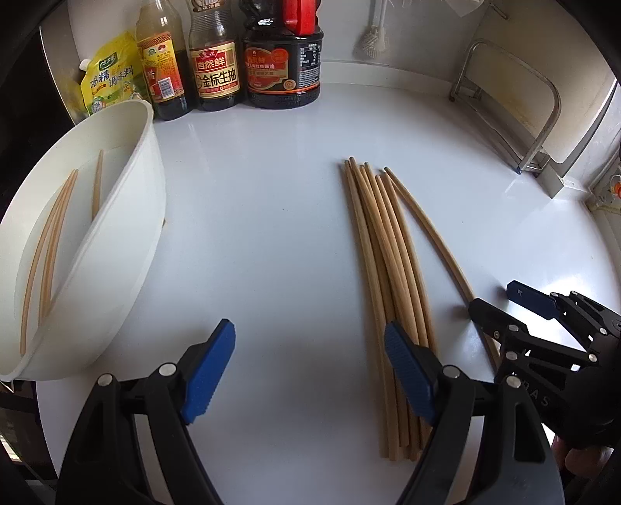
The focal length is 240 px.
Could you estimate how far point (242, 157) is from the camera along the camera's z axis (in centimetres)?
21.2

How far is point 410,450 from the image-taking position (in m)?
0.10

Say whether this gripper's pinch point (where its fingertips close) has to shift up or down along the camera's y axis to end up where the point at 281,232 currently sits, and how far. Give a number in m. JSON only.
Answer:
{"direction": "up", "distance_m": 0.055}

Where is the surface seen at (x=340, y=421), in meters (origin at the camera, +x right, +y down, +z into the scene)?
(0.018, 0.096, 0.117)

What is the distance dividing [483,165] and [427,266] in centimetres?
20.8

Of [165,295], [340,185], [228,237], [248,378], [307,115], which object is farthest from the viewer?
[307,115]

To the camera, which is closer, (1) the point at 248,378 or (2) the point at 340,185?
(1) the point at 248,378

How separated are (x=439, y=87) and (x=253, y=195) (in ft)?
1.41

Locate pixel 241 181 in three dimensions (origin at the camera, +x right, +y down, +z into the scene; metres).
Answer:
(-0.061, -0.070, 0.197)

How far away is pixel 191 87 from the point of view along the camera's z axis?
237 millimetres

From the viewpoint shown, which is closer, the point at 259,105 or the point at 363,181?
the point at 363,181

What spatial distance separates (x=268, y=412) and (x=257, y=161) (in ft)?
0.68

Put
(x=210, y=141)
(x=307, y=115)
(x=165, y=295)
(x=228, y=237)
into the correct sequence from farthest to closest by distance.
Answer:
(x=307, y=115) > (x=210, y=141) > (x=228, y=237) > (x=165, y=295)

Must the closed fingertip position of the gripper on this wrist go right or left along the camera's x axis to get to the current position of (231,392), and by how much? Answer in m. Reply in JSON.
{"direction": "left", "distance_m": 0.047}

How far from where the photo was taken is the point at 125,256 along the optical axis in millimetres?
108

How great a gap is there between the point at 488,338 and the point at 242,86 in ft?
1.29

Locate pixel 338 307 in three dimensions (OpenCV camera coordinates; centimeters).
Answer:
(1.8, 3.0, 15.0)

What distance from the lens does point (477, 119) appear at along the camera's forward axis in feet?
0.96

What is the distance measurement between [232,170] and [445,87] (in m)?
0.44

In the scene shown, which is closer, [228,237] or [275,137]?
[228,237]

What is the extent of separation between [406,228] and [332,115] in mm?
183

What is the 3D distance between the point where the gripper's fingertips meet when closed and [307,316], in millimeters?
16

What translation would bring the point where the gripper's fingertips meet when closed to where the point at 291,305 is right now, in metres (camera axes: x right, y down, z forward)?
(-0.011, -0.006, 0.019)

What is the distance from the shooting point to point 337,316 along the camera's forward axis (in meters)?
0.15

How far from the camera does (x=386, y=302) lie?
148mm

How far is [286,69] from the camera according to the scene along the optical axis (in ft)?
0.68

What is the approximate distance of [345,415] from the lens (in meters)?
0.12
